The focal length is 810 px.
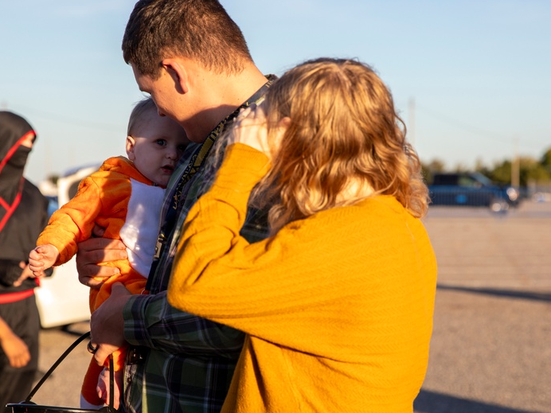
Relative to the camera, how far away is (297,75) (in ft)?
5.96

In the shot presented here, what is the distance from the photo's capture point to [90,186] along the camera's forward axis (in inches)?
100

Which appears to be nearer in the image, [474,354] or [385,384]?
[385,384]

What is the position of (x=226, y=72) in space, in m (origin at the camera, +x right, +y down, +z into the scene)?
(-0.13, -0.36, 2.17)

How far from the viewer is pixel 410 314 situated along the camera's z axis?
72.7 inches

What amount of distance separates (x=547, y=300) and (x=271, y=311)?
10.5 m

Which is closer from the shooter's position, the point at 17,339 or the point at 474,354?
the point at 17,339

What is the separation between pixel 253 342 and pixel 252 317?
0.07 m

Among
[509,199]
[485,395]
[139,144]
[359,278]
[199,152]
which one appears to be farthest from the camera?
[509,199]

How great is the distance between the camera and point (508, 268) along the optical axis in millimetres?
15657

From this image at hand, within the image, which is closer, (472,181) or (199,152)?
(199,152)

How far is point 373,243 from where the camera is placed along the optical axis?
5.84 ft

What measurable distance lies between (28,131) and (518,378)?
15.4 ft

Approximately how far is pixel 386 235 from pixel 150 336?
633 millimetres

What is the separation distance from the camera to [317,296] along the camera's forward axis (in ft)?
5.80

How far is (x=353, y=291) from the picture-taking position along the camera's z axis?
1.77m

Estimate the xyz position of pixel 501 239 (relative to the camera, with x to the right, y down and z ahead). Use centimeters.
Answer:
(630, 93, 2268)

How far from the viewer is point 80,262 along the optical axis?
2.43 m

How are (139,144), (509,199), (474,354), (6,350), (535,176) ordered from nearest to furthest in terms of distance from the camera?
(139,144)
(6,350)
(474,354)
(509,199)
(535,176)

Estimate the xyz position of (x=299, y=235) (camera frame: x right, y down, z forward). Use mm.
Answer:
(53, 62, 1770)

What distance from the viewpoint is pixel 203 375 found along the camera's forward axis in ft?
6.54

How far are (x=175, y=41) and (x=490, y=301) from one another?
33.5 feet

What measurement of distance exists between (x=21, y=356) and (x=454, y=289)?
936 centimetres
